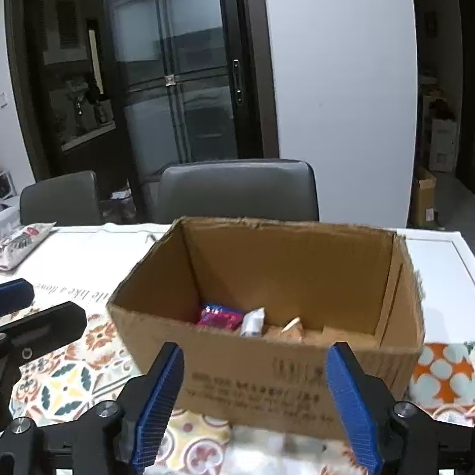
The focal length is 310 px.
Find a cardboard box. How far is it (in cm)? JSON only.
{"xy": [347, 279], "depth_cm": 31.7}
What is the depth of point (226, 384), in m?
0.23
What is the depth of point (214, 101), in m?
1.31
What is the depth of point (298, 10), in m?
0.91
